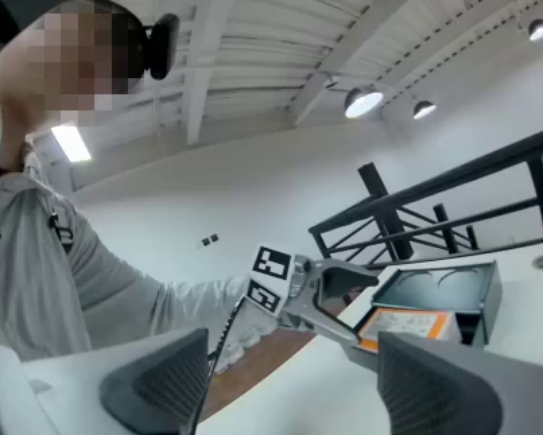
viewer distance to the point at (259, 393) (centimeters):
35.8
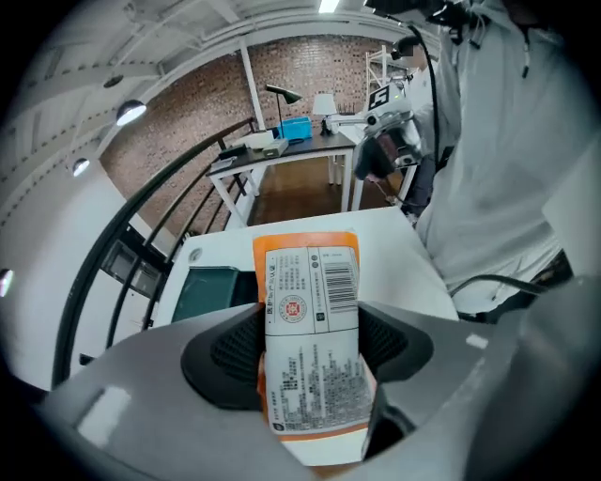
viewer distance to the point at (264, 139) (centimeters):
101.0
